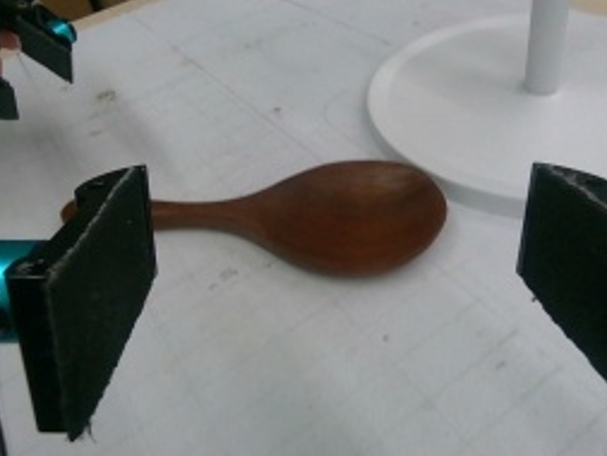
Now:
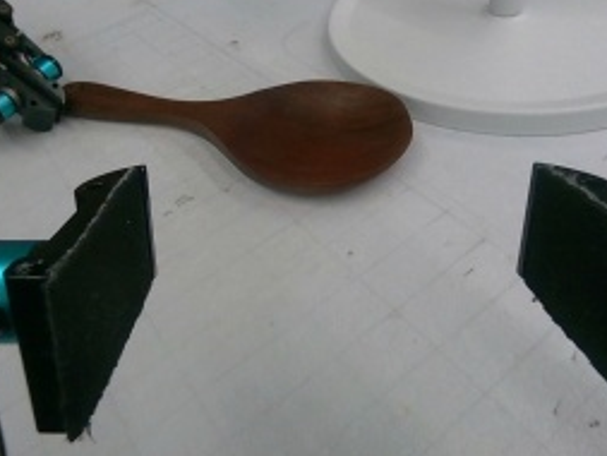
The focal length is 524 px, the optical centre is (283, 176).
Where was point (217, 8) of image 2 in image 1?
[260, 72]
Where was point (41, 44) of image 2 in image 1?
[96, 101]
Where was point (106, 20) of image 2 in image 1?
[156, 80]
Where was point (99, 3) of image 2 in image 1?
[150, 62]
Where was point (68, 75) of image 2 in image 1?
[121, 137]
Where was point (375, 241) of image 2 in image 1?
[410, 326]
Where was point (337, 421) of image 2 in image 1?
out of view
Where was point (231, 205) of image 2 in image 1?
[273, 280]
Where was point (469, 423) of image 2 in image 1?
out of view
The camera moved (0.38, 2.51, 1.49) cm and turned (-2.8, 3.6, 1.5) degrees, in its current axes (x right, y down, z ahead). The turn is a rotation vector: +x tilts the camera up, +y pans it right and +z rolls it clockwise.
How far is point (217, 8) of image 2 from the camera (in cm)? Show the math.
In image 1: (260, 72)
Lens distortion: small
Without the rotation = (260, 72) rotated by (2.8, -3.6, -1.5) degrees = (223, 46)
Shift in y = 46 − 8 = 38 px
Pixels from centre = 46 − 176 = -130 px
Depth = (focal length × move down − pixels from centre × move ahead) / shift = (524 × 2.51 − (-130) × 1.49) / 38 = (1315.24 − (-193.7)) / 38 = 1508.94 / 38 = 39.7 cm
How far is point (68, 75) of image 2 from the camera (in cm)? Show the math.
In image 1: (121, 137)
Lens distortion: small
Without the rotation = (121, 137) rotated by (2.8, -3.6, -1.5) degrees = (82, 115)
Shift in y = 115 − 75 = 40 px
Pixels from centre = 115 − 176 = -61 px
Depth = (focal length × move down − pixels from centre × move ahead) / shift = (524 × 2.51 − (-61) × 1.49) / 40 = (1315.24 − (-90.89)) / 40 = 1406.13 / 40 = 35.2 cm
